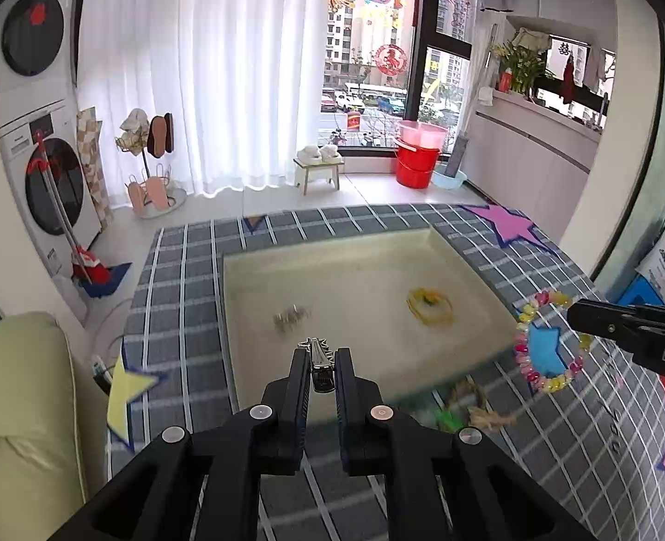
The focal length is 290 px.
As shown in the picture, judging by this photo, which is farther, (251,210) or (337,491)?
(251,210)

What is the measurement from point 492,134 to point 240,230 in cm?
203.7

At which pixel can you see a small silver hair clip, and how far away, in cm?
[320,370], 12.1 cm

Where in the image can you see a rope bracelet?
(474, 405)

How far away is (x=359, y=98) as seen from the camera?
175.1 cm

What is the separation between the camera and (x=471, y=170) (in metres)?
1.975

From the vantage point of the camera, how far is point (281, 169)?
1787 mm

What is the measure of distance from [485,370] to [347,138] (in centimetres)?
199.0

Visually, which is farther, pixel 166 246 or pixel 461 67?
pixel 461 67

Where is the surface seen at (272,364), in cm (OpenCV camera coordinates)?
(-5.3, 8.4, 24.1)

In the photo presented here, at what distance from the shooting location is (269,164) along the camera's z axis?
174.1 cm

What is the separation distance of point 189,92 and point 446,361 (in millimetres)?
1789

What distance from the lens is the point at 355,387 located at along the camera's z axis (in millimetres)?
89

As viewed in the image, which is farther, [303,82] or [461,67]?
[461,67]

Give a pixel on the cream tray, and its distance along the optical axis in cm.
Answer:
[365, 264], 36.0 cm

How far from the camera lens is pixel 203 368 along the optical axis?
233 mm

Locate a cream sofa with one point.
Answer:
[10,421]

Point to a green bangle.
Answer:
[446, 419]

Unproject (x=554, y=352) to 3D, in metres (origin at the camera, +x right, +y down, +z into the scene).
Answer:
(0.280, 0.098, 0.266)

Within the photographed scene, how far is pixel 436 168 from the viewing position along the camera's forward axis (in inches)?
79.87

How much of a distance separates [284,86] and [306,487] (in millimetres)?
1797

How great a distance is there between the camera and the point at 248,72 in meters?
1.307

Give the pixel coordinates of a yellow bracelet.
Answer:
[430,307]
